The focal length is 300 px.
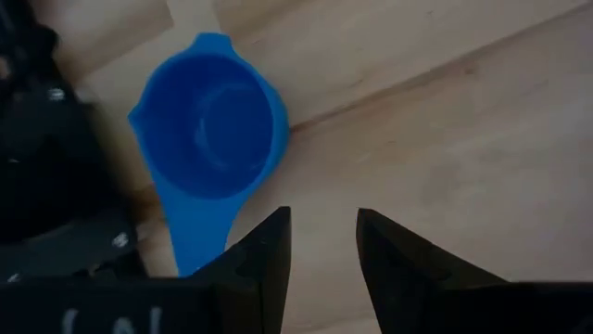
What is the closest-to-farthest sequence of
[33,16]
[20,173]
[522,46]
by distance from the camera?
[522,46] < [20,173] < [33,16]

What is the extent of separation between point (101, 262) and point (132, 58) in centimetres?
14.5

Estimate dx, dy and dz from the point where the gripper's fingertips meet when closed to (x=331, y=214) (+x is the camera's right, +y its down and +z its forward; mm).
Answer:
(11, 10, 87)

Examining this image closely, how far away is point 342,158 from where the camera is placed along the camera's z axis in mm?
189

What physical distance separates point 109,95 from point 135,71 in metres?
0.028

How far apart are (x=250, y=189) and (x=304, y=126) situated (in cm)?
6.0

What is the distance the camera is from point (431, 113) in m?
0.175

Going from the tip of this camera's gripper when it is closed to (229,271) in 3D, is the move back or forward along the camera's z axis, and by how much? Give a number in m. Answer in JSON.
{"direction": "back", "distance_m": 0.049}

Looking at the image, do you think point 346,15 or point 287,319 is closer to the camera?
point 346,15

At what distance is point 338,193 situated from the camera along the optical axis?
0.193 m

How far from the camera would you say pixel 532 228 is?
172 millimetres

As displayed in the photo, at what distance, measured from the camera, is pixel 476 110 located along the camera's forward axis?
0.169m

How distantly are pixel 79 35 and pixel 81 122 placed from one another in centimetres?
6.8

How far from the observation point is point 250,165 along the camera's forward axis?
0.647 feet

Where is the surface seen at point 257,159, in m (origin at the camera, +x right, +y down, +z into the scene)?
(-0.027, -0.007, 0.196)

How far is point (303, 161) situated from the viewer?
0.639ft

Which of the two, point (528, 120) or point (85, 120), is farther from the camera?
point (85, 120)

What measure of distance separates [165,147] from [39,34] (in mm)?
140

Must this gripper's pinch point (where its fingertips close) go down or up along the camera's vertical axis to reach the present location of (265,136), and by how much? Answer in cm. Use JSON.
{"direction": "up", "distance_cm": 4.0}

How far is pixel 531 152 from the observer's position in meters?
0.167

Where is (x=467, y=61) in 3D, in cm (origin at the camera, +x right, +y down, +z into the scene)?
(9.4, -6.0, 16.6)

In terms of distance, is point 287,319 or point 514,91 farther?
point 287,319

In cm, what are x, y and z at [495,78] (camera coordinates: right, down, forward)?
(10.9, -5.1, 16.5)

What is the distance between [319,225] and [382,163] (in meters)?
0.057

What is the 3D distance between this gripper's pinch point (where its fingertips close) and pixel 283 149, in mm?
81

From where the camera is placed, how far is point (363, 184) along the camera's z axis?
0.189 meters

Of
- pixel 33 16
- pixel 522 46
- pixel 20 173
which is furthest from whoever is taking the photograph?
pixel 33 16
